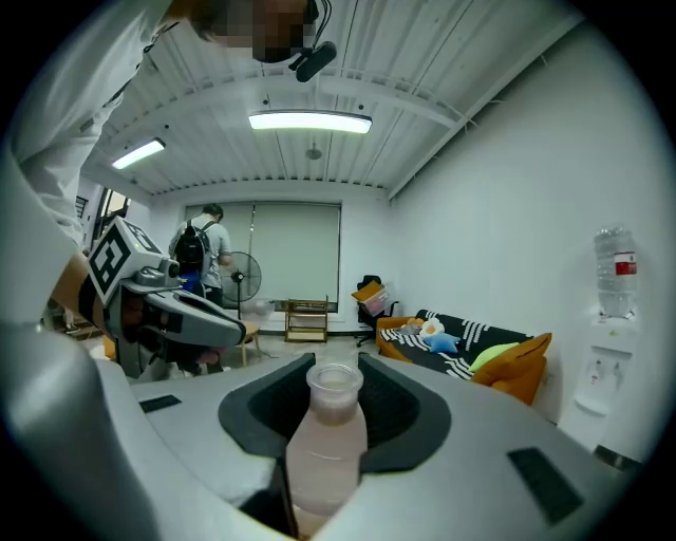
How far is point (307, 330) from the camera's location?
2.772m

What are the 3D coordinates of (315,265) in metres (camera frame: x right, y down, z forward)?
(-0.459, -0.091, 3.089)

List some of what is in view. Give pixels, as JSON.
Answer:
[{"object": "container", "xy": [325, 449]}]

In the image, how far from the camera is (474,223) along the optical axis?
1.362 meters

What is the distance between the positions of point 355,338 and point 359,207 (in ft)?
8.399

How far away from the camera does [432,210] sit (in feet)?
6.710

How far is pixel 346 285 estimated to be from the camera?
9.828ft

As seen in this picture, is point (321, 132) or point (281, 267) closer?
point (321, 132)

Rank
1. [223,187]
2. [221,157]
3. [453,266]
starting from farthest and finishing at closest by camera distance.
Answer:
[223,187] → [221,157] → [453,266]

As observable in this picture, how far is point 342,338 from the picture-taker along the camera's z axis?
9.119 ft

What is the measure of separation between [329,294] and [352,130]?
2.616 meters

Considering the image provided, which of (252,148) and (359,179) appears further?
(359,179)

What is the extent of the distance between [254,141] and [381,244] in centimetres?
283.8

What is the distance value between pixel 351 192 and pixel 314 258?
5.105ft

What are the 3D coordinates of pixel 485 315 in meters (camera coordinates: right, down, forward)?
(1.417, 0.436, 1.192)

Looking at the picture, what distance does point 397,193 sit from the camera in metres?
3.040

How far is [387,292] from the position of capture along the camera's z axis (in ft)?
8.577

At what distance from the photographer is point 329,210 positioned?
3.196 meters
